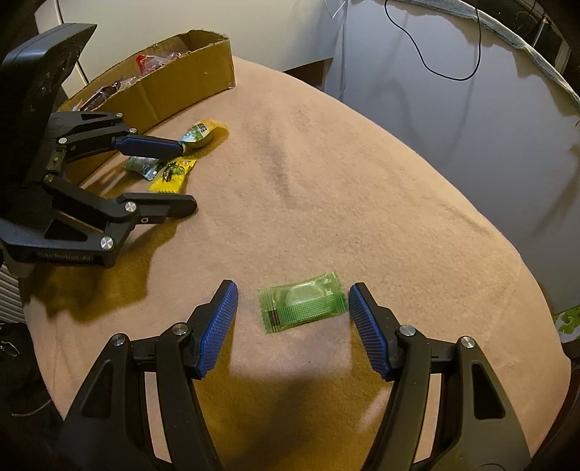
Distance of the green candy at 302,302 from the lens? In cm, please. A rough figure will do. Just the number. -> 11
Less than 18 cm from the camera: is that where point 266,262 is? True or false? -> True
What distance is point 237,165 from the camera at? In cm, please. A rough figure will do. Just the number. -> 16
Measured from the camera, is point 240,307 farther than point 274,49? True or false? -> False
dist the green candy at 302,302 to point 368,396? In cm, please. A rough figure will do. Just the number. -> 7
